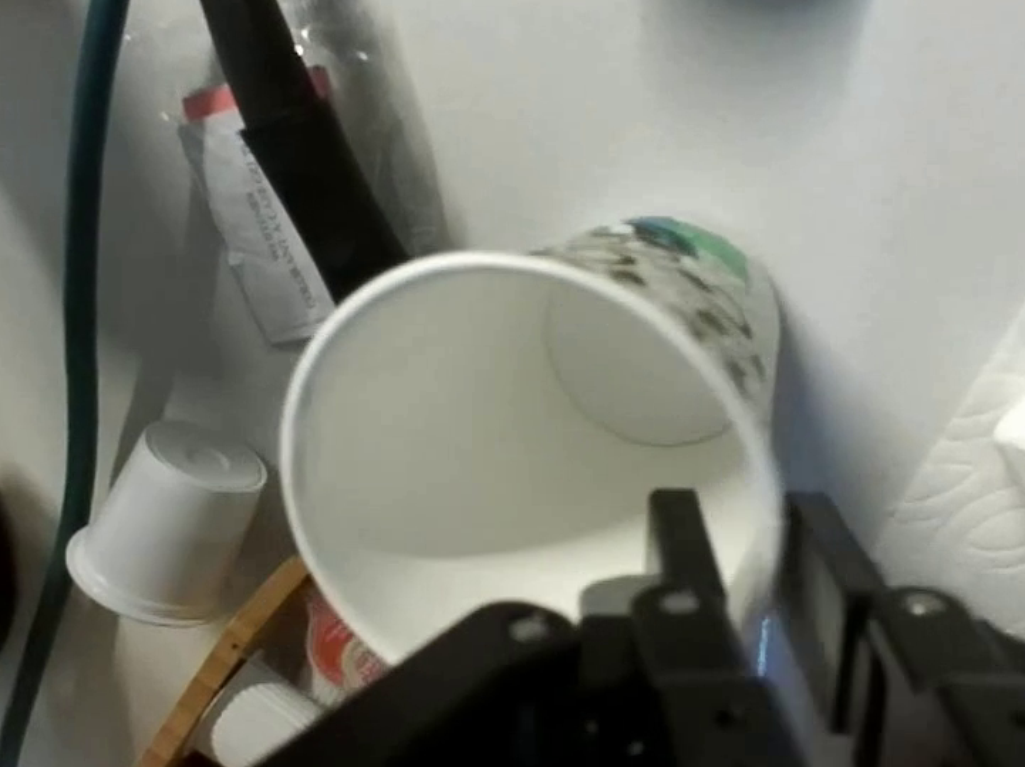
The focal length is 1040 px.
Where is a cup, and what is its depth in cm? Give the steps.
Position in the image: (151, 553)
Edge pixels: (133, 617), (196, 427)
Span in the image = √((196 − 133)² + (617 − 427)²) = 200 px
Actual span ≈ 5.8 cm
Distance = focal length × actual span / span in the image = 1040 × 5.8 / 200 = 30.2 cm
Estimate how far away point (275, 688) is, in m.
0.297
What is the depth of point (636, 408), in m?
0.278
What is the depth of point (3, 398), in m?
0.340
